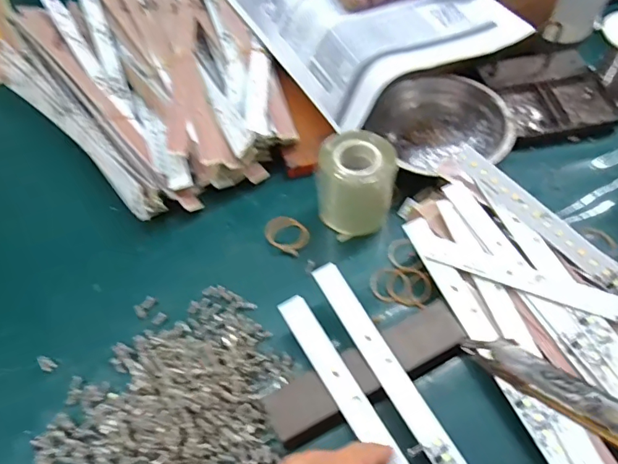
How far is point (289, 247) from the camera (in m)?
0.40
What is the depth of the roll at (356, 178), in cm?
38.9
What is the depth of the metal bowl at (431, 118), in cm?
44.4
